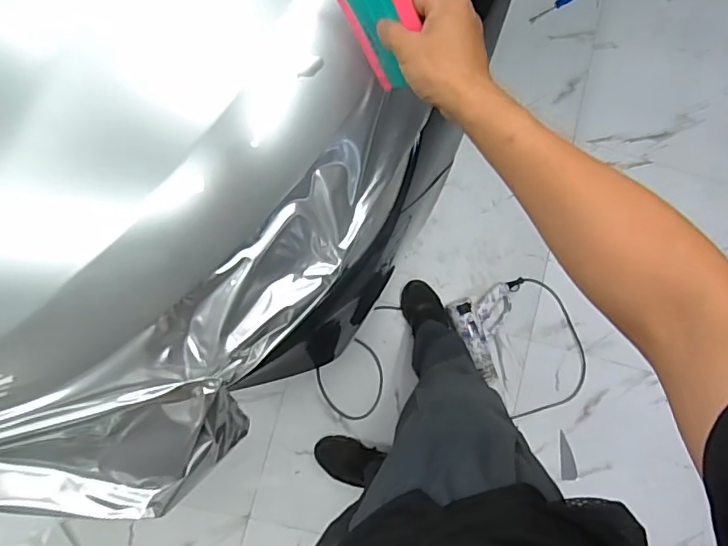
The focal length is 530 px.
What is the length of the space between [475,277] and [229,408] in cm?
83.5

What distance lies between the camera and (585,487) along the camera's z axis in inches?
54.60

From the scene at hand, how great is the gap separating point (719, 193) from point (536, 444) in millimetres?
885

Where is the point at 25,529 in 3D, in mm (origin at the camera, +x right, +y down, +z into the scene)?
(-795, 609, 1368)

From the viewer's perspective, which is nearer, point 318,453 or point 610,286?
point 610,286

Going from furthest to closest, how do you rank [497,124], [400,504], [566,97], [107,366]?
[566,97], [107,366], [400,504], [497,124]

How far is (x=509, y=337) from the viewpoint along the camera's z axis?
1422 mm

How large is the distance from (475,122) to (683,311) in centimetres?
20.9

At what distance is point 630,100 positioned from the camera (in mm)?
1419

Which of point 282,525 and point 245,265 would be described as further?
point 282,525

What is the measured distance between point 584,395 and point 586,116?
808 mm

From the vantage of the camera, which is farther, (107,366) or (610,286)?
(107,366)

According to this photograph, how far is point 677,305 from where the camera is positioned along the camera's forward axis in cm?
30.7

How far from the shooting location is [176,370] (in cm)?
59.7

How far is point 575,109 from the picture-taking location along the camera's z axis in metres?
1.49

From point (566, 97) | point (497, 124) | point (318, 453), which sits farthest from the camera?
point (566, 97)

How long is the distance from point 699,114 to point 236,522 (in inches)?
64.89

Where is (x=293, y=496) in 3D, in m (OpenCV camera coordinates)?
(-0.172, 0.566, 1.376)

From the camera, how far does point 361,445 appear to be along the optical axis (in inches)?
53.93

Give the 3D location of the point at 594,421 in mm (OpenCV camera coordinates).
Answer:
(637, 408, 1395)

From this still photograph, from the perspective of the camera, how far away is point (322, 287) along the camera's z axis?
60.5 cm

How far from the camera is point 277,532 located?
1.36 metres

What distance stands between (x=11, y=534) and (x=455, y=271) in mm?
1242
